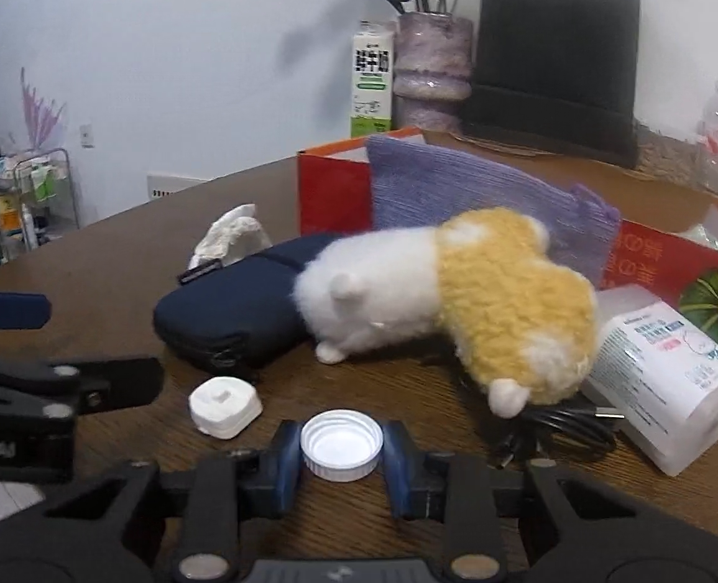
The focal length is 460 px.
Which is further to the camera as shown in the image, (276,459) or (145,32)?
(145,32)

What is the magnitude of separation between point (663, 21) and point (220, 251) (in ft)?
2.524

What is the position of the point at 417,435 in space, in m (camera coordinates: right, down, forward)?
(0.024, 0.057, 0.178)

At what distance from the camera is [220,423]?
0.168 metres

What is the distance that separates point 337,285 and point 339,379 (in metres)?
0.045

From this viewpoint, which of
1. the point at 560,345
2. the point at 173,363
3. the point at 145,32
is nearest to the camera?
the point at 560,345

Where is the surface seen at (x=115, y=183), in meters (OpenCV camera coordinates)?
(-0.830, -0.385, 1.404)

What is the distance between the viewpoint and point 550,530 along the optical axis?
66mm

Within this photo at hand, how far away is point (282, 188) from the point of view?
51.4 cm

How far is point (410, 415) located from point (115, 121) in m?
1.492

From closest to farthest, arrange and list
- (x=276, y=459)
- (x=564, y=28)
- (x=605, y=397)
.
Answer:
1. (x=276, y=459)
2. (x=605, y=397)
3. (x=564, y=28)

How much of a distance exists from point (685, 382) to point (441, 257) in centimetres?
11.6

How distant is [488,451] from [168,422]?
0.132m

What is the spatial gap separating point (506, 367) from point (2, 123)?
105.41 inches

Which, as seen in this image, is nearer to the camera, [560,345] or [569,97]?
[560,345]

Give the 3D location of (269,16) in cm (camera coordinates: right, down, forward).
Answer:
(-19.5, -62.5, 90.0)

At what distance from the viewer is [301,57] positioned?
905 millimetres

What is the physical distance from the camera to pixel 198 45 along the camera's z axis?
3.348 feet

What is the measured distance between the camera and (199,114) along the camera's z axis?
3.621 ft

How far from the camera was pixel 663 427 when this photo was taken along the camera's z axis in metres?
0.146

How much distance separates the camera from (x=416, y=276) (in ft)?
0.640

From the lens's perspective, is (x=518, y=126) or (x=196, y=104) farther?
(x=196, y=104)

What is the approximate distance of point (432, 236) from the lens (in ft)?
0.666
